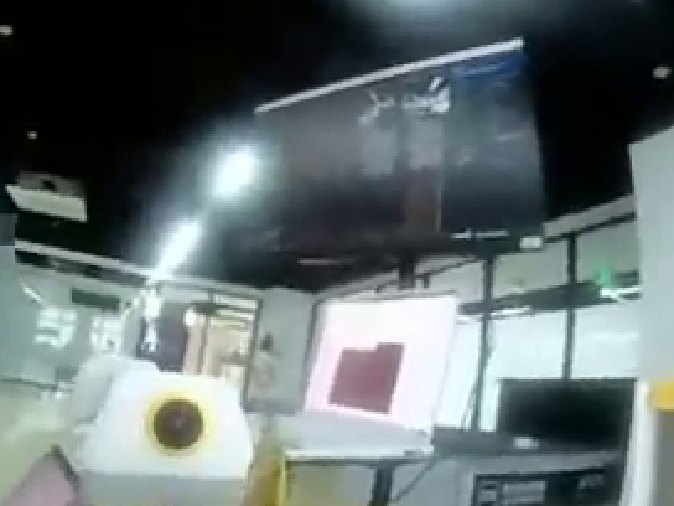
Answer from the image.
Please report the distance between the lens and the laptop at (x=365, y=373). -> Roughly 0.882 meters.
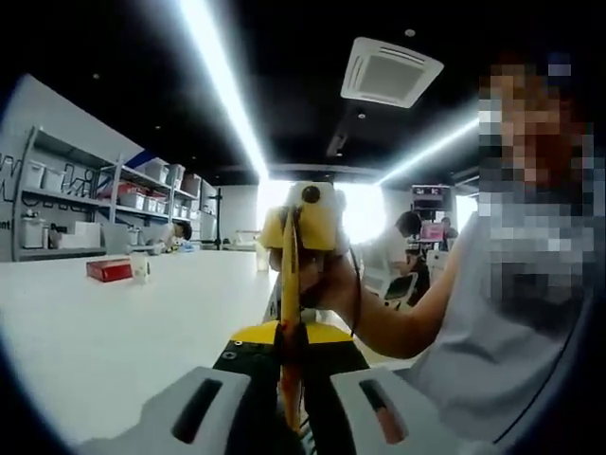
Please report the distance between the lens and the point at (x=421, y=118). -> Roughly 2.326 meters.
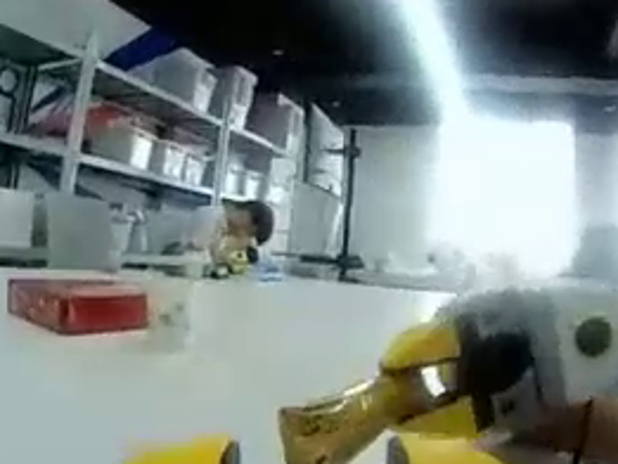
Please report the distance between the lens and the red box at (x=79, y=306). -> Roughly 0.567 meters.
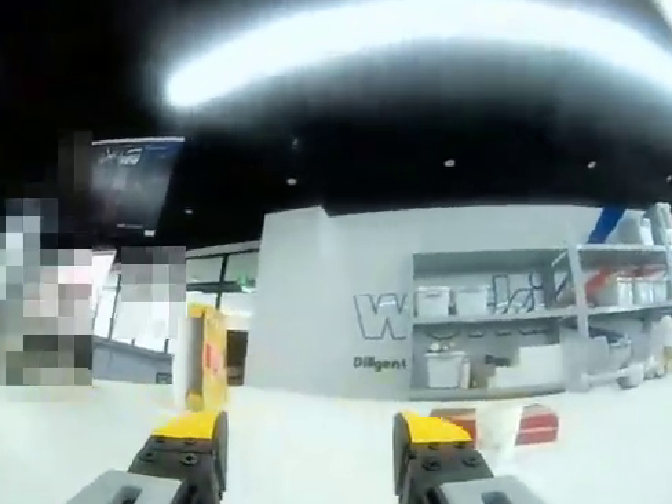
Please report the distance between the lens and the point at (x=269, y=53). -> Roughly 1.457 meters.
